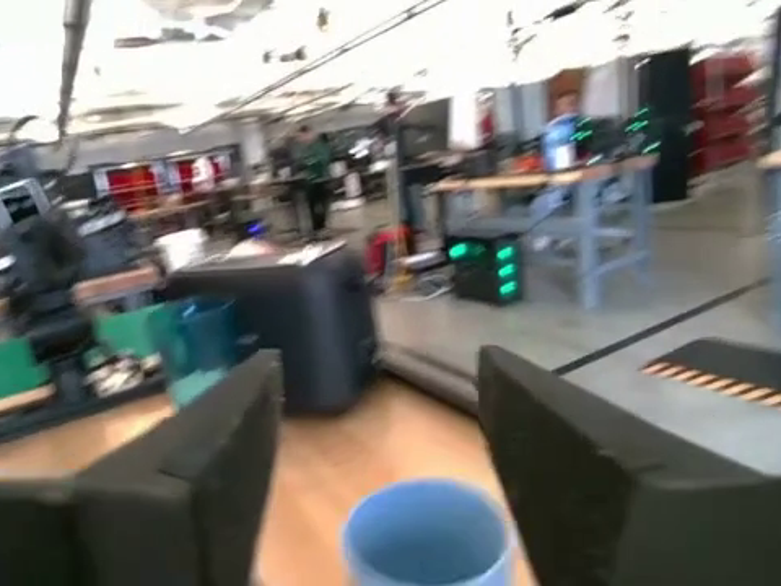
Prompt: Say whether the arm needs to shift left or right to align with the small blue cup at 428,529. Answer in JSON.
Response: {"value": "right"}

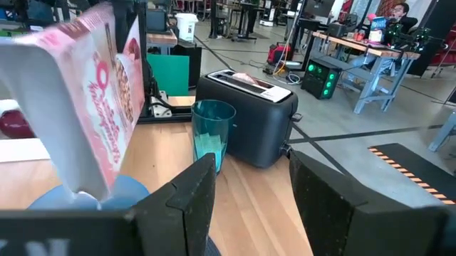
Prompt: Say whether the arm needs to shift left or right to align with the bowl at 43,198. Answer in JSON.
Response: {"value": "left"}

